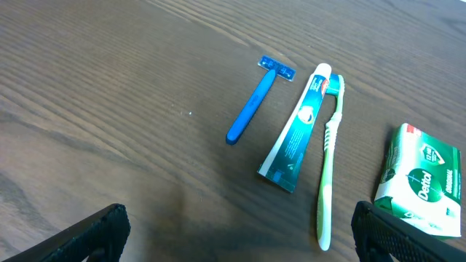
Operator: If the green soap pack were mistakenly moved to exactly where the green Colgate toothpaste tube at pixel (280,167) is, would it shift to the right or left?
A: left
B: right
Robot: A
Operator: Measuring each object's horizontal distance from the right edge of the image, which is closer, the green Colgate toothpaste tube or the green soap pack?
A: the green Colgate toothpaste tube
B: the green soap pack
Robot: B
